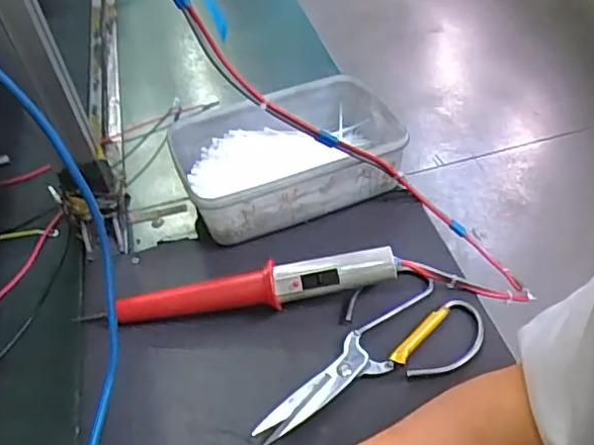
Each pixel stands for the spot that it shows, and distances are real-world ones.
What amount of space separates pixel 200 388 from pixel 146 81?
51.5 centimetres

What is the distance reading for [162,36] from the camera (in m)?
1.060

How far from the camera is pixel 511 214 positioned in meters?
1.729

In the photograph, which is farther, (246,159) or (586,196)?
(586,196)

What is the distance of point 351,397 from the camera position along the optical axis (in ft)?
1.481

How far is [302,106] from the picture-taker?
68.6cm

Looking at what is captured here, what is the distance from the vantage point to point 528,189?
1827 millimetres

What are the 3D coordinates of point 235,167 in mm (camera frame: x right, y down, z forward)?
(-68, -61, 656)

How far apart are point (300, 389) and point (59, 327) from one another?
22.6cm

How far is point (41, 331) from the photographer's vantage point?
1.755 feet

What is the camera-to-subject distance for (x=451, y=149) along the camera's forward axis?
2059 mm

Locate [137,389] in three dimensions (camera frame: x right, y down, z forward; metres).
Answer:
(-0.127, 0.134, 0.478)

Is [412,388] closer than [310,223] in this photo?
Yes

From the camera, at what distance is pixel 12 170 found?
2.288ft

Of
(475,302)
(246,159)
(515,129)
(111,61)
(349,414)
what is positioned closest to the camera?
(349,414)

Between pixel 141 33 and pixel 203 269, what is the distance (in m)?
0.646

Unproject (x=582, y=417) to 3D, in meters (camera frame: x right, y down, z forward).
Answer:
(0.145, 0.099, 0.292)

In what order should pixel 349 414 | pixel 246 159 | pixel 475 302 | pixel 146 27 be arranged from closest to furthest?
pixel 349 414 → pixel 475 302 → pixel 246 159 → pixel 146 27

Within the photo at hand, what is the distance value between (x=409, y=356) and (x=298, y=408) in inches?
3.87

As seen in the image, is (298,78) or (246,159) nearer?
(246,159)

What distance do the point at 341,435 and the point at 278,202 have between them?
22.7 cm

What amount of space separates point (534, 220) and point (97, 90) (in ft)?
4.300

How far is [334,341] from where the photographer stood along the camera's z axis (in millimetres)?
501
